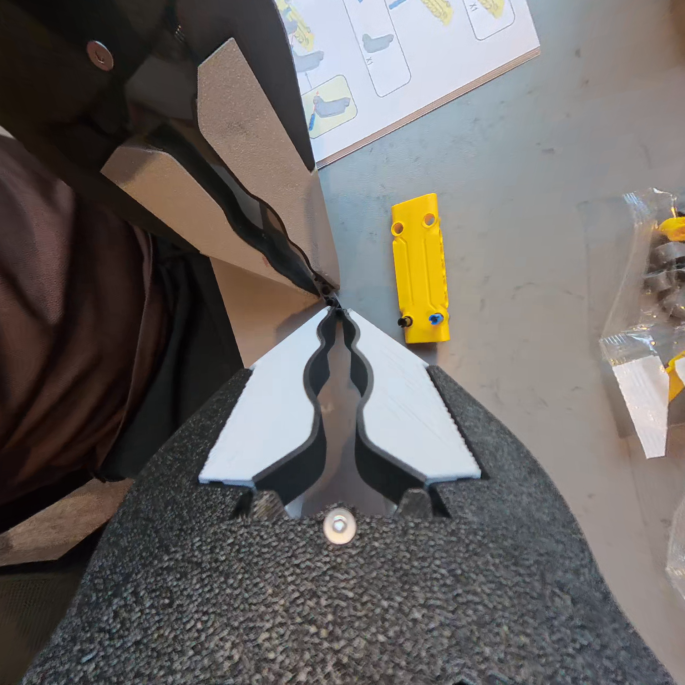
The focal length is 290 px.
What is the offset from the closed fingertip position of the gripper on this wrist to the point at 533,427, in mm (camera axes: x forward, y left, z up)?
(7, -107, -61)

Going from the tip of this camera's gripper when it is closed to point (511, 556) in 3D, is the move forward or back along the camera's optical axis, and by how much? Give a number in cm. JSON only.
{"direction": "back", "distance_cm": 10.5}

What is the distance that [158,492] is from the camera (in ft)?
0.198

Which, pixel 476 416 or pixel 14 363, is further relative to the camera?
pixel 14 363

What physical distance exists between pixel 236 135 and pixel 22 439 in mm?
279

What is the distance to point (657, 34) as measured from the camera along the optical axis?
130 millimetres

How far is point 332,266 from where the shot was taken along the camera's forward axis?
145 millimetres

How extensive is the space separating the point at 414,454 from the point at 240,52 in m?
0.121

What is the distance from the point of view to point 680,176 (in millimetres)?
135

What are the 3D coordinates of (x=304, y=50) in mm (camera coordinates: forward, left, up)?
(151, 20, 153)

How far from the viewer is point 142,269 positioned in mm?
273

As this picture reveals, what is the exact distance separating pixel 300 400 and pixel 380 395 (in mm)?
24

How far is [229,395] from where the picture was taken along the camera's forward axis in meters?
0.085

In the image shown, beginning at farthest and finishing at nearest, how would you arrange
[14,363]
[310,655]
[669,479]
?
1. [14,363]
2. [669,479]
3. [310,655]

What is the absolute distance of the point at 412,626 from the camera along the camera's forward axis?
41 mm

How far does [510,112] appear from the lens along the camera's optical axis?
0.143 m

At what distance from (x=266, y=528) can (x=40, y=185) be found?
0.314 meters

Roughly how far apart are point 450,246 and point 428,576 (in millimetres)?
148

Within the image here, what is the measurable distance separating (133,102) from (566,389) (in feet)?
0.741

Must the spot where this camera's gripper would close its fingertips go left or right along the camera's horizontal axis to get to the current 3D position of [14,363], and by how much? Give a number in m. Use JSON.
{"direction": "left", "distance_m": 0.219}

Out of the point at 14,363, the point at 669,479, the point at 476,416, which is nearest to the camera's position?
the point at 476,416

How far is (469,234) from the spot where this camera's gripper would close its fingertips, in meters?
0.081

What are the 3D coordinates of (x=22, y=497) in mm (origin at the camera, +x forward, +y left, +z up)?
(310, 346, -168)

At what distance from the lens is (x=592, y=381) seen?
0.499 feet

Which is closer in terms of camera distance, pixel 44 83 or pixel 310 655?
pixel 310 655

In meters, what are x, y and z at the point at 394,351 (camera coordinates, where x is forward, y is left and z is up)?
(0.105, -0.019, -0.003)

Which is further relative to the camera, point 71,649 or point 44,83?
point 44,83
